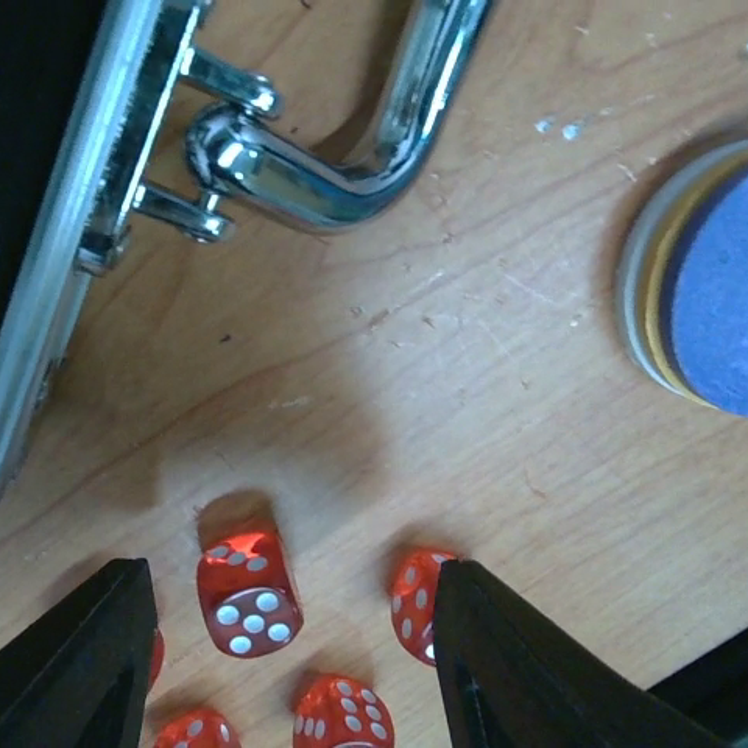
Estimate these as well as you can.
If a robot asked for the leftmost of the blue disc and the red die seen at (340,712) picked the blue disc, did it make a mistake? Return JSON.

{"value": "yes"}

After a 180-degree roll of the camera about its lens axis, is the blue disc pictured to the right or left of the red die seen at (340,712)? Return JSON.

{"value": "left"}

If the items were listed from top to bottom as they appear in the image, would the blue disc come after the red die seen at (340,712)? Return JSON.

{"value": "no"}

